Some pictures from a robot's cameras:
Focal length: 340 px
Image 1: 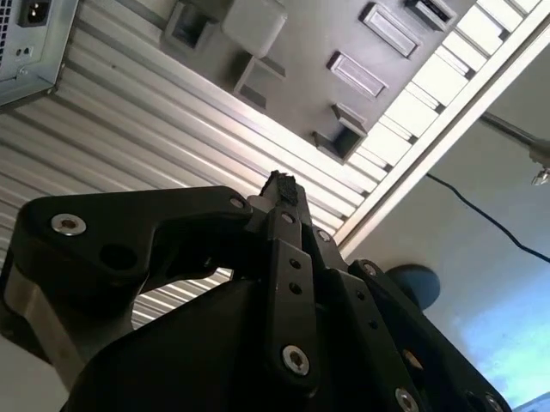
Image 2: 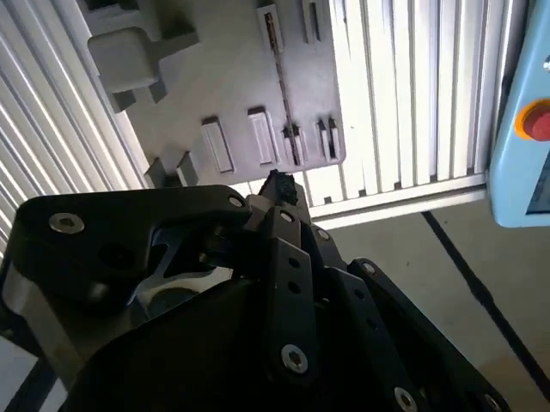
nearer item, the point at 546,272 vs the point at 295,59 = The point at 295,59
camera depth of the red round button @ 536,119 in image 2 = 0.293 m
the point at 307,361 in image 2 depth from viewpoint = 0.064 m
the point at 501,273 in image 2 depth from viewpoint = 1.443 m
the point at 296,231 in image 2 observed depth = 0.113 m
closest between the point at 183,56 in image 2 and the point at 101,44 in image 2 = The point at 101,44 in image 2
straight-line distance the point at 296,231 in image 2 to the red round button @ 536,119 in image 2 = 0.298 m
